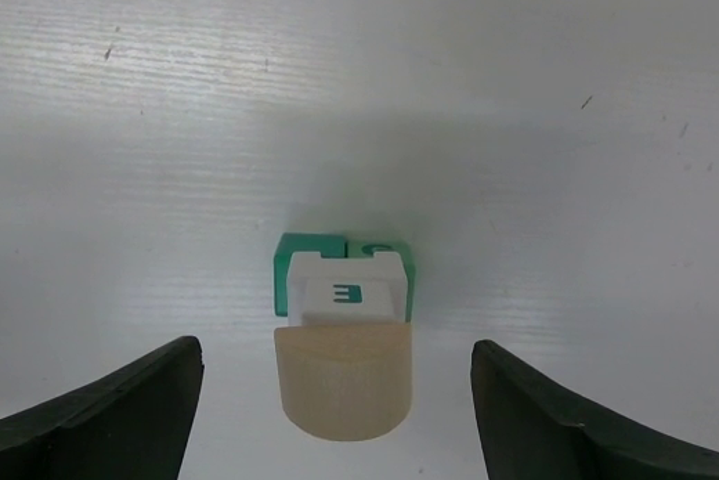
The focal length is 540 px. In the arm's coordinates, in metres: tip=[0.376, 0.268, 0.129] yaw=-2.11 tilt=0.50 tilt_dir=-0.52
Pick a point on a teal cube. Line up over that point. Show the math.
Teal cube: pixel (332, 245)
Going straight down, the gripper lands at: (339, 306)
Error right in the picture ≈ -0.007 m
Error up in the picture ≈ -0.001 m
Picture right, in the arm's axes = (cos(yaw), sin(yaw)) = (cos(-2.11), sin(-2.11)) = (-0.513, -0.858)
Picture up, in the arm's axes = (-sin(yaw), cos(yaw)) = (0.858, -0.513)
Move = error right × picture right + error up × picture up = -0.007 × (-0.513, -0.858) + (-0.001) × (0.858, -0.513) = (0.003, 0.007) m
Goal = tip + move = (0.376, 0.268) + (0.003, 0.007) = (0.379, 0.275) m
Length of the move = √(0.003² + 0.007²) = 0.008 m
Already lined up (within 0.02 m)? 0.008 < 0.02, so yes
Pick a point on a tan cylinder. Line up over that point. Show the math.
Tan cylinder: pixel (344, 375)
Going straight down, the gripper lands at: (339, 306)
Error right in the picture ≈ 0.002 m
Error up in the picture ≈ -0.011 m
Picture right, in the arm's axes = (cos(yaw), sin(yaw)) = (cos(-2.11), sin(-2.11)) = (-0.513, -0.858)
Picture up, in the arm's axes = (-sin(yaw), cos(yaw)) = (0.858, -0.513)
Move = error right × picture right + error up × picture up = 0.002 × (-0.513, -0.858) + (-0.011) × (0.858, -0.513) = (-0.010, 0.004) m
Goal = tip + move = (0.376, 0.268) + (-0.010, 0.004) = (0.366, 0.272) m
Length of the move = √((-0.010)² + 0.004²) = 0.011 m
Already lined up (within 0.02 m)? 0.011 < 0.02, so yes
